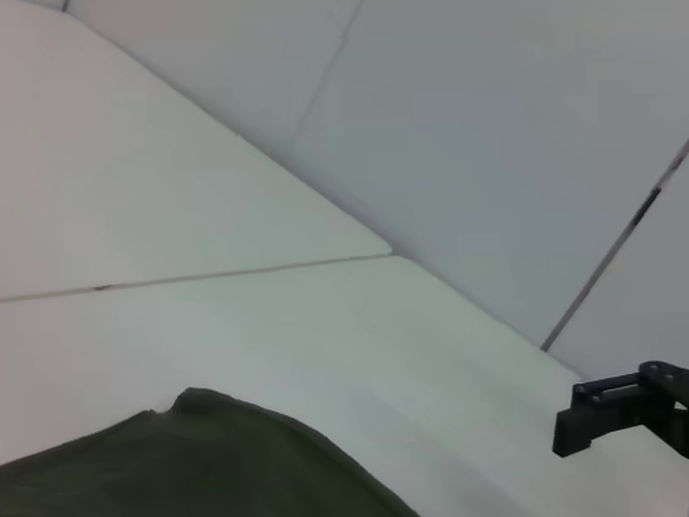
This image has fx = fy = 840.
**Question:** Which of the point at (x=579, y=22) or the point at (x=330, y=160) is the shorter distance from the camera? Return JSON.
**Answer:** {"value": "point at (x=579, y=22)"}

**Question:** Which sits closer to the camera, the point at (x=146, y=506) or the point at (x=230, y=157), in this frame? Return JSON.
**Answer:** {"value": "point at (x=146, y=506)"}

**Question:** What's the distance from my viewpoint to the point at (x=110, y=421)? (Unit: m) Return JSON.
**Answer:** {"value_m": 0.405}

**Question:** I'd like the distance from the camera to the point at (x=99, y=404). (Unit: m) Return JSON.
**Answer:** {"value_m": 0.413}

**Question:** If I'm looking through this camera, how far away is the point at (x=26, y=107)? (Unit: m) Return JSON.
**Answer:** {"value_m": 0.721}

